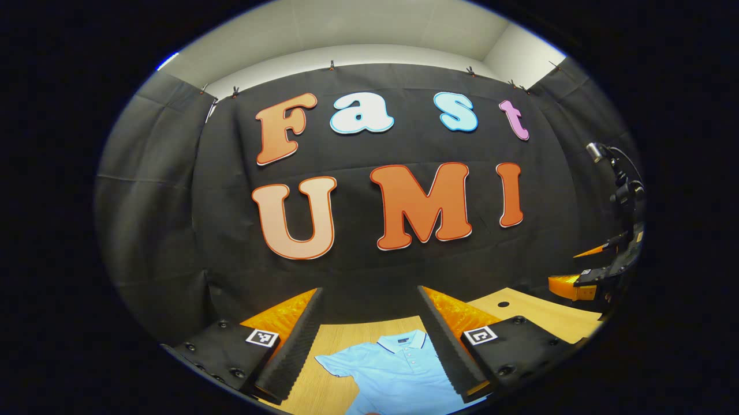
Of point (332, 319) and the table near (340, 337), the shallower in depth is the table near (340, 337).
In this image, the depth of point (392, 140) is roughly twenty-four inches.
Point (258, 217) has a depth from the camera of twenty-six inches.
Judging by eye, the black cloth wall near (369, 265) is twenty-six inches from the camera.
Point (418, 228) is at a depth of twenty-five inches.
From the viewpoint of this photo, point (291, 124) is twenty-five inches away.
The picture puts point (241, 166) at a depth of twenty-five inches.
